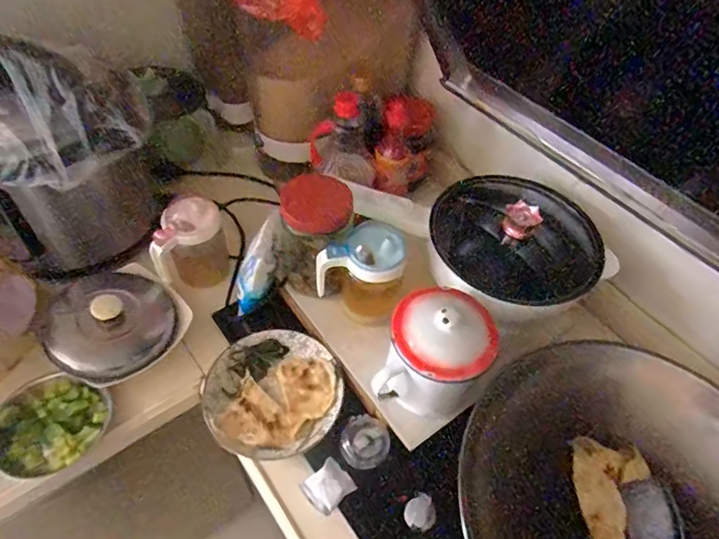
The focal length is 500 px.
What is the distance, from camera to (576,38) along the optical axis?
2.268ft

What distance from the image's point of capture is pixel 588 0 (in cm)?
65.7

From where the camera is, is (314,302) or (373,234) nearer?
(373,234)

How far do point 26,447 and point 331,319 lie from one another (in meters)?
0.409

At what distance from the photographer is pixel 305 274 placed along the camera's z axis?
2.349 feet

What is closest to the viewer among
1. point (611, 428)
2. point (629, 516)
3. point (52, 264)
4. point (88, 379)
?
point (629, 516)

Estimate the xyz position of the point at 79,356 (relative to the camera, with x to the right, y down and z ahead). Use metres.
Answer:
(-0.369, 0.115, 0.658)

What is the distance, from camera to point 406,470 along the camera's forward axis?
633 millimetres

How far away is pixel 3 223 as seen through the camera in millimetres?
635

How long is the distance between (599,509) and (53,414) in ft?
2.194

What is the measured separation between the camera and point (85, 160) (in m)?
0.632

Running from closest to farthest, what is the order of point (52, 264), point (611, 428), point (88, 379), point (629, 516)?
1. point (629, 516)
2. point (611, 428)
3. point (88, 379)
4. point (52, 264)

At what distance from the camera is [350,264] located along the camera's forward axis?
63.6 cm

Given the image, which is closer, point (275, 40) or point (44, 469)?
point (44, 469)

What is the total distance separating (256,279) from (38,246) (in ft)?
0.987

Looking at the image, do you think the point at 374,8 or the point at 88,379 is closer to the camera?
the point at 88,379

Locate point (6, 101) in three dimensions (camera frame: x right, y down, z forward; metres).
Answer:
(-0.400, -0.191, 0.565)

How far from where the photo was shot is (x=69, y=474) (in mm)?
621

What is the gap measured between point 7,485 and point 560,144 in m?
0.872

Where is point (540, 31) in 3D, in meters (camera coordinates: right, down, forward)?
(0.257, -0.337, 0.706)

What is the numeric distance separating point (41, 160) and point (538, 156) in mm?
791

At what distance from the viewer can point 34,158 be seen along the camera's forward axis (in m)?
0.601

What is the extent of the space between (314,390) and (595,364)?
1.186 feet
